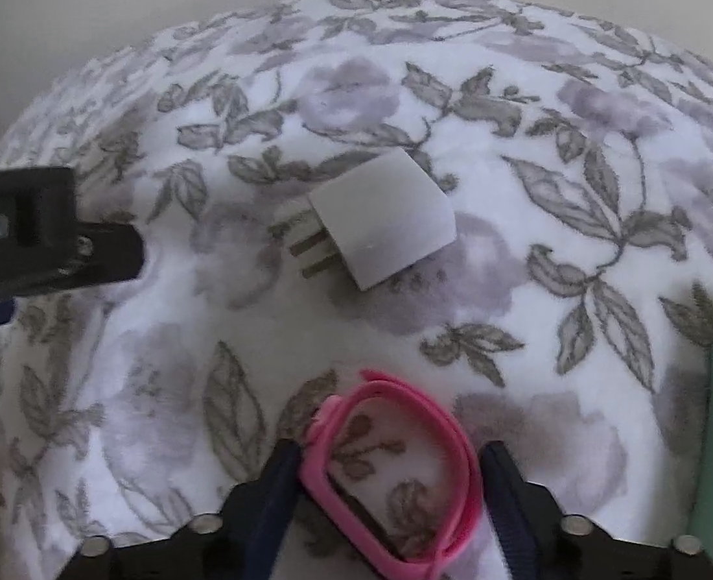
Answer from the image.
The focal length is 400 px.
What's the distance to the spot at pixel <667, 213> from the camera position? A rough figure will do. 14cm.
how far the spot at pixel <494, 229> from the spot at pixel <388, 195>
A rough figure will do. 5cm.
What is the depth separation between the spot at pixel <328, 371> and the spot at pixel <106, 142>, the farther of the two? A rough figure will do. 13cm.
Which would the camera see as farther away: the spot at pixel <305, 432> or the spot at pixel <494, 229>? The spot at pixel <494, 229>.
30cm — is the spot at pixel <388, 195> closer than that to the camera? Yes.
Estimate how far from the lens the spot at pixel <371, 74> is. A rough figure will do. 22cm.
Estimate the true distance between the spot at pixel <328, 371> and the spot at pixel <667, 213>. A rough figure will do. 17cm.
